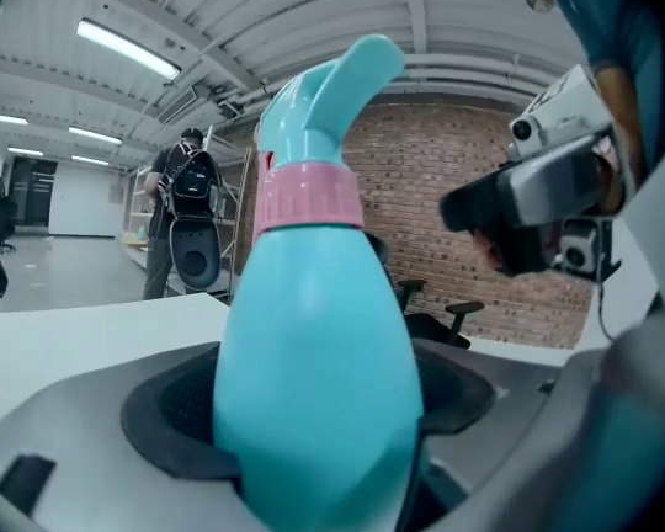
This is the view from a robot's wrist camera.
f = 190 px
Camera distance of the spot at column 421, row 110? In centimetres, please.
133.5cm.
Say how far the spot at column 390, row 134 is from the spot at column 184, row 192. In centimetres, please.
173.7cm.
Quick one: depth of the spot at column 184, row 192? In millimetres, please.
865mm.
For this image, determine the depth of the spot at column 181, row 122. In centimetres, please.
190.2cm.
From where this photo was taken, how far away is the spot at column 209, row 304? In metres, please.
0.400m.
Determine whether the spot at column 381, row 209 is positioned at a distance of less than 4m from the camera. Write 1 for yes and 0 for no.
1
